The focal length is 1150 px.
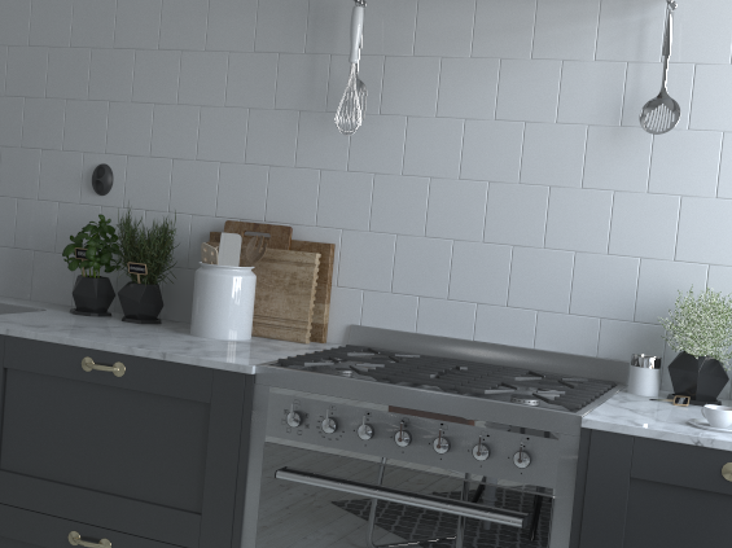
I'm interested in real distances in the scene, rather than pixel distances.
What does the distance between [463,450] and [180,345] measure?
840 mm

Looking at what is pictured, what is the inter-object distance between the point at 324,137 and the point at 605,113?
2.62ft

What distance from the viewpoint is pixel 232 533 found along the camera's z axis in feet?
9.12

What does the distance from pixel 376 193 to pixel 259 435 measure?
86cm

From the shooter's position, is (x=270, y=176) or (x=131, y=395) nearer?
(x=131, y=395)

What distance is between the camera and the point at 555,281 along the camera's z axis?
3.10m

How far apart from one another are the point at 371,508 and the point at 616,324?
0.86 m

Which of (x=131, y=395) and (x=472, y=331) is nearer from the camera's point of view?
(x=131, y=395)

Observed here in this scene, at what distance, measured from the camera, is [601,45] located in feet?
10.00

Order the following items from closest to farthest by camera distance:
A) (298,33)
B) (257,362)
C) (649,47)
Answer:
1. (257,362)
2. (649,47)
3. (298,33)

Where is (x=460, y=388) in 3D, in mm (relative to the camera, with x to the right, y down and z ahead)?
(215, 261, 2655)

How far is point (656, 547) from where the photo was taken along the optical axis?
2428mm

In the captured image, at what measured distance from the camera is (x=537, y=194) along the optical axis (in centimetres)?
312

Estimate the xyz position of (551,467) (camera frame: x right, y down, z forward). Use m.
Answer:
(0.40, 0.41, 2.50)

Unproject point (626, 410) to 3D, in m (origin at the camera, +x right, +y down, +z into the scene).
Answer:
(0.58, 0.31, 2.63)

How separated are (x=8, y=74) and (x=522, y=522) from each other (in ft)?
7.56

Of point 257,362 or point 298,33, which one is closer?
point 257,362

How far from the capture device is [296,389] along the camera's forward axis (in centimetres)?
272

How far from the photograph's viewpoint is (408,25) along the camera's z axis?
3236 millimetres

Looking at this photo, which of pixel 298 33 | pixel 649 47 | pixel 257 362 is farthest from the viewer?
pixel 298 33

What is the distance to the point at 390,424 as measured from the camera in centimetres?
263

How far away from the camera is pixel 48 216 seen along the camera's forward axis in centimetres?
369

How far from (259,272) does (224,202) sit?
274 millimetres
